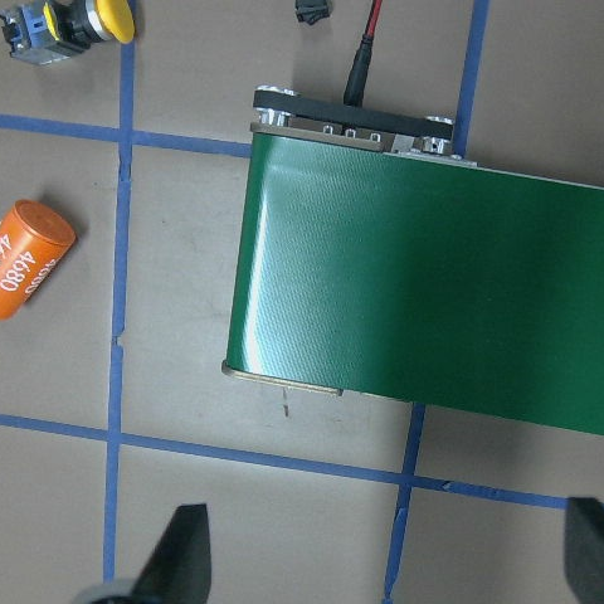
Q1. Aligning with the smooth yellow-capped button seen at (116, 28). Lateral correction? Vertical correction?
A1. left: 0.159 m; up: 0.213 m

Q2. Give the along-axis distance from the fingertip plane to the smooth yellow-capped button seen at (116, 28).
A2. roughly 0.247 m

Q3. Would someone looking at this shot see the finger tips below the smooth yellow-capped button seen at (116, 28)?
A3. yes

